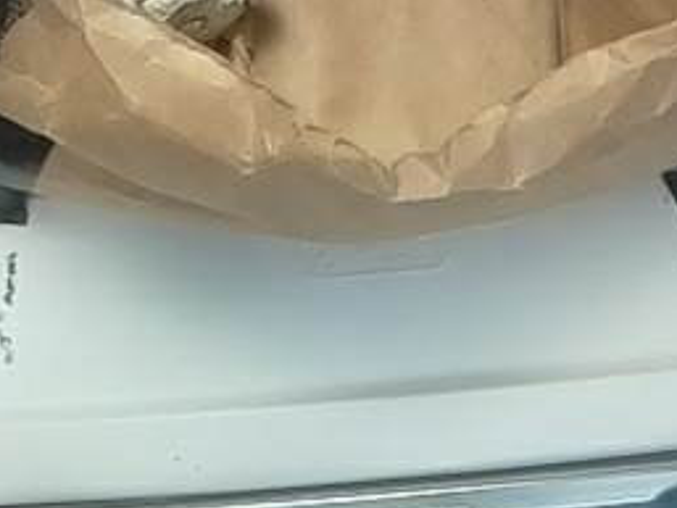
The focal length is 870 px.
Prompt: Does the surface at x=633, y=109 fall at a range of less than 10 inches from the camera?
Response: yep

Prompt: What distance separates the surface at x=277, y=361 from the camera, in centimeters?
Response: Estimated at 28.0 centimeters.

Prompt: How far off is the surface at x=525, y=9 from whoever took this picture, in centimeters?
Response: The depth is 29.1 centimeters.

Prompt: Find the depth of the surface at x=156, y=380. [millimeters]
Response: Approximately 278 millimeters.

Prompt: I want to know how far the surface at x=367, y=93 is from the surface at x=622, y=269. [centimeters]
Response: Around 10.1 centimeters.

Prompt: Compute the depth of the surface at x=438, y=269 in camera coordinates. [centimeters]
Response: Estimated at 28.5 centimeters.

